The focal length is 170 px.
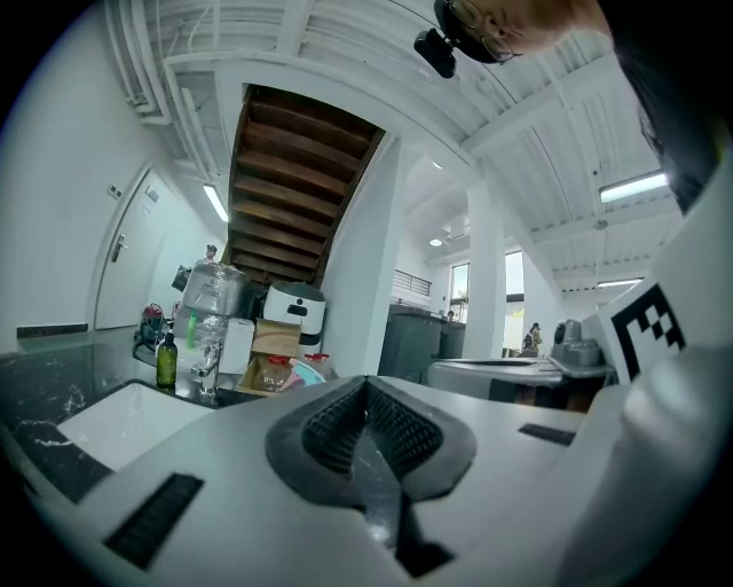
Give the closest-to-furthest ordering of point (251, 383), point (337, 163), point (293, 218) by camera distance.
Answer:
point (251, 383)
point (337, 163)
point (293, 218)

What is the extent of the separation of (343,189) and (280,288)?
117.6 cm

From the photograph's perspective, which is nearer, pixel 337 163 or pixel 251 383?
pixel 251 383

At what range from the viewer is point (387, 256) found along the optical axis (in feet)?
3.168

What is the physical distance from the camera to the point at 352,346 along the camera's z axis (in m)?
1.037

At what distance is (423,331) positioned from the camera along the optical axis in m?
1.192

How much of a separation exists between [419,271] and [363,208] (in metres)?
6.351

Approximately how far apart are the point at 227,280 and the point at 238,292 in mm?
150

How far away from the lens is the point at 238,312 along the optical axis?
4.479ft

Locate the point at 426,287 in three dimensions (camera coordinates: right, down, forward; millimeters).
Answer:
(2677, -231, 7563)

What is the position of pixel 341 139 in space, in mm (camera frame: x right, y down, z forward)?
(-233, -1406, 1272)

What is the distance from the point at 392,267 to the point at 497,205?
52.50 inches

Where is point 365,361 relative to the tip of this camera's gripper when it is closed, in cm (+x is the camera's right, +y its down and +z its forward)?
(-1.5, 30.5, 74.5)

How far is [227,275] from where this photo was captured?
124.1 centimetres

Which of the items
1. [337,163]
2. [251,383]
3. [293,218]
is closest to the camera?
[251,383]

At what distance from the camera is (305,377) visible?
1.067 ft

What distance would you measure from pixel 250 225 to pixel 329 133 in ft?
4.544

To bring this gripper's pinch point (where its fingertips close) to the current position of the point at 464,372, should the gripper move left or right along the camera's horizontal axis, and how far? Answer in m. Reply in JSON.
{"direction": "right", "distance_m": 0.066}

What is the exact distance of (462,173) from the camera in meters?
1.326

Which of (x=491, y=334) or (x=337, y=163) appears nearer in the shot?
(x=491, y=334)

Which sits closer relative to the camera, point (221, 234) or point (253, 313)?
point (253, 313)

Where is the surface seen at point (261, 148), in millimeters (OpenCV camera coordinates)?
(-1025, -1399, 1232)

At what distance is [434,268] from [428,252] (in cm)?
85.3

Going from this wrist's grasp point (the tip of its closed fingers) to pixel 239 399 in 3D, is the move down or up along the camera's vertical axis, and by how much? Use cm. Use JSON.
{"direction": "down", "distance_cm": 28.6}

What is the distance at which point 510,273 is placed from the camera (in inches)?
211.42

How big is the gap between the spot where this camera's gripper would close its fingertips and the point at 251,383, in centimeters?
109.3

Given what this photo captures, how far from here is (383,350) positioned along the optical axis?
1156mm
